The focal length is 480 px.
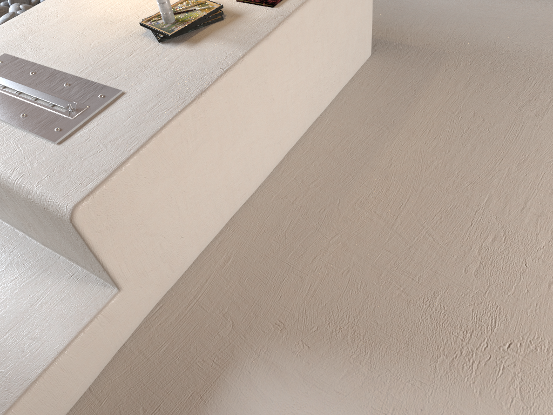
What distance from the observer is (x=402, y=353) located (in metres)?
1.50

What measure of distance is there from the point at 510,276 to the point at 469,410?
50 cm

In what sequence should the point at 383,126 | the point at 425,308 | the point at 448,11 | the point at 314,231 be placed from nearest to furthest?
the point at 425,308 → the point at 314,231 → the point at 383,126 → the point at 448,11

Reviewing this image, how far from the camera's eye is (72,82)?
1.74 meters

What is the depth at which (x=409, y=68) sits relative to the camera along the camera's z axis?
2517 millimetres

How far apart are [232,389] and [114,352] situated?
0.44 metres

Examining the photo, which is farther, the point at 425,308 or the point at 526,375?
the point at 425,308

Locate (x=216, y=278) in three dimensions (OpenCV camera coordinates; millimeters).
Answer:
(-225, 267, 1791)

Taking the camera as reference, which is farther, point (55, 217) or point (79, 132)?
point (79, 132)

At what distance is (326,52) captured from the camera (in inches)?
86.4

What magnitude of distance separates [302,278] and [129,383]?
677mm

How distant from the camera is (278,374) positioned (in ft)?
4.95

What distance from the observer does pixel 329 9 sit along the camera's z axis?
82.2 inches

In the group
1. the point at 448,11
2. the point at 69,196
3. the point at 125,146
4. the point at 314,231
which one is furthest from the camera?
the point at 448,11

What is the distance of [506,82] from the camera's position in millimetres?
2323

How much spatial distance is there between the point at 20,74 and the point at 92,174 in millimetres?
757

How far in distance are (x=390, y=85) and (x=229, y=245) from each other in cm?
122

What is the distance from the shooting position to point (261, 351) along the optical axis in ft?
5.15

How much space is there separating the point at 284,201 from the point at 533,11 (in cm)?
193

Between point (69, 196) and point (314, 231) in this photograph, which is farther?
point (314, 231)

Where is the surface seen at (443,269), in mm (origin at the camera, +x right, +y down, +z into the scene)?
(585, 220, 1681)

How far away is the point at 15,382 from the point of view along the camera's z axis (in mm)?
1391

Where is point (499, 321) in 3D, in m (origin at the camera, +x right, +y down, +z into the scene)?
(0.71, 0.37, 1.53)
